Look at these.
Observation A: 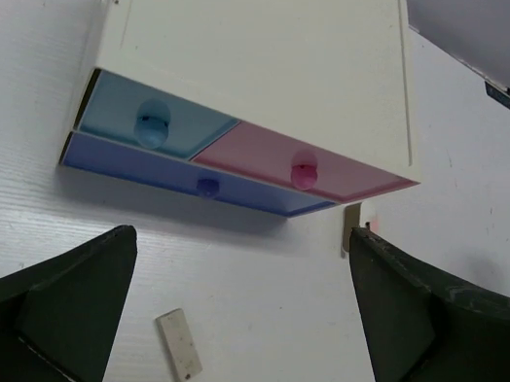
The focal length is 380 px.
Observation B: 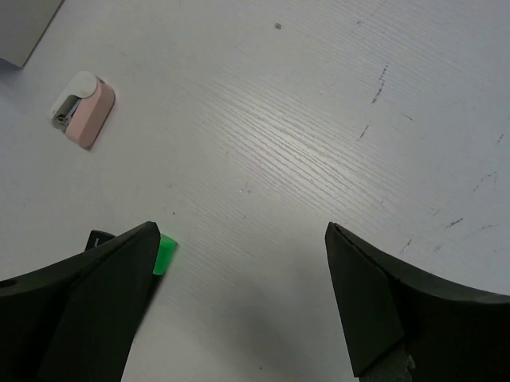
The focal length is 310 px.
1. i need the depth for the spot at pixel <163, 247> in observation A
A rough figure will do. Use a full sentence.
Measured from the camera, the spot at pixel <163, 247> in observation A is 332 millimetres away.
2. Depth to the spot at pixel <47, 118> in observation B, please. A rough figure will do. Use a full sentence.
The depth of the spot at pixel <47, 118> in observation B is 295 millimetres.
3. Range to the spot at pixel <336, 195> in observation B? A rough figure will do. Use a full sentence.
The camera is separated from the spot at pixel <336, 195> in observation B by 272 millimetres.
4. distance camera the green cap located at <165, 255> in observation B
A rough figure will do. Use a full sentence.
The green cap located at <165, 255> in observation B appears at a camera distance of 279 millimetres.
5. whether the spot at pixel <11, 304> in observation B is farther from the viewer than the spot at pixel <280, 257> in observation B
No.
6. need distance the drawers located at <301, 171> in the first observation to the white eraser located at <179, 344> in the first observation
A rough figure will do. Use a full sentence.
The distance from the drawers located at <301, 171> in the first observation to the white eraser located at <179, 344> in the first observation is 170 millimetres.
